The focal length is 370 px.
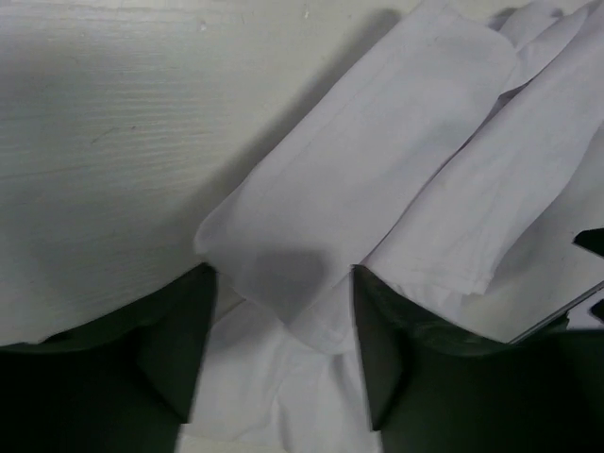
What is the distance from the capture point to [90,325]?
86 mm

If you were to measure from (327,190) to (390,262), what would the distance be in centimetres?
5.3

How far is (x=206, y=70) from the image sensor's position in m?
0.141

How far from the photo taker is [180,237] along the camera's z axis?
165 millimetres

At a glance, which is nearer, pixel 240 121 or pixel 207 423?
pixel 240 121

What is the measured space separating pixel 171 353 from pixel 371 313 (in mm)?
55

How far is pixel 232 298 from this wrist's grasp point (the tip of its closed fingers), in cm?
5.7

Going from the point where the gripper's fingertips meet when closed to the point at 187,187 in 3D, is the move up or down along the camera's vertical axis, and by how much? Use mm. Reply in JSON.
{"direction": "up", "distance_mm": 35}

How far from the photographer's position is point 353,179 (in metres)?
0.160

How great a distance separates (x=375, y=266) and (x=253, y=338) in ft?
0.285

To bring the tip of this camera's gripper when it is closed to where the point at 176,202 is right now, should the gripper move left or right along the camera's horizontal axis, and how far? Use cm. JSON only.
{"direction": "left", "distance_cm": 4.5}

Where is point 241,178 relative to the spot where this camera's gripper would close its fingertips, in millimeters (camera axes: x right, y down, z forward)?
(-19, -40, 19)

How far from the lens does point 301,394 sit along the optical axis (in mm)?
268

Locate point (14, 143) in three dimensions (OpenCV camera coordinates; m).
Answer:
(-0.091, -0.028, 0.119)

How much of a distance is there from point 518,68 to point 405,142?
0.072m

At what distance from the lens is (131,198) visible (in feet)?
0.481

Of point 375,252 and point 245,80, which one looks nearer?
point 245,80

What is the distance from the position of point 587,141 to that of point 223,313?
0.285 meters

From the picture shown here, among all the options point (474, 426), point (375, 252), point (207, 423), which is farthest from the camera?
point (207, 423)

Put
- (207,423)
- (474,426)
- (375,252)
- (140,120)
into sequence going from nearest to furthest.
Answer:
(474,426) → (140,120) → (375,252) → (207,423)

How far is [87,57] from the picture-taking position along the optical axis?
0.120 meters

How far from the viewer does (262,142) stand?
0.547 feet

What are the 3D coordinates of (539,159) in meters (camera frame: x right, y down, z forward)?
(0.166, -0.048, 0.249)

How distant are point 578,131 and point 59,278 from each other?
321mm

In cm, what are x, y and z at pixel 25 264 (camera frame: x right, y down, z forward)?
(-10.0, 1.3, 13.6)

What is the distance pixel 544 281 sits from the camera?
44.5 centimetres

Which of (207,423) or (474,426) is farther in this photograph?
(207,423)
